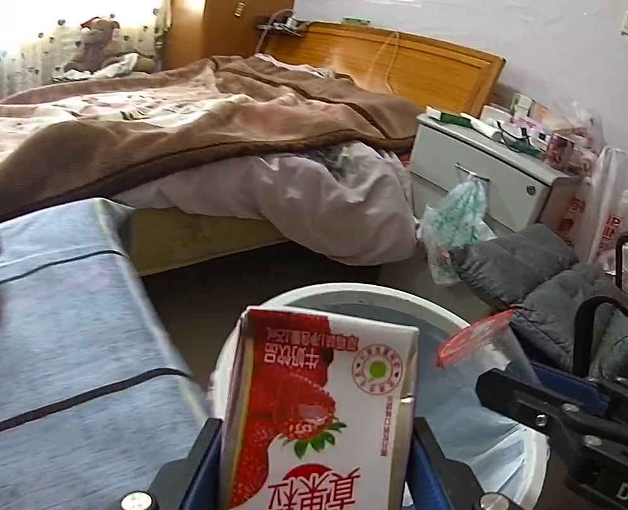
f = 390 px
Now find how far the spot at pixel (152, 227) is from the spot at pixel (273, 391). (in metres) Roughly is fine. 0.70 m
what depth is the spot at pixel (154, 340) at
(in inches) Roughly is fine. 10 in
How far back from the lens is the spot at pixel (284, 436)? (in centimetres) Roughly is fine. 9 cm
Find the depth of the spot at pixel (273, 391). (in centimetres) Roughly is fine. 10 cm
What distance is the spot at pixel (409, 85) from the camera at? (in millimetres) 1417 mm
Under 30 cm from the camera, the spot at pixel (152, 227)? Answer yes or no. No
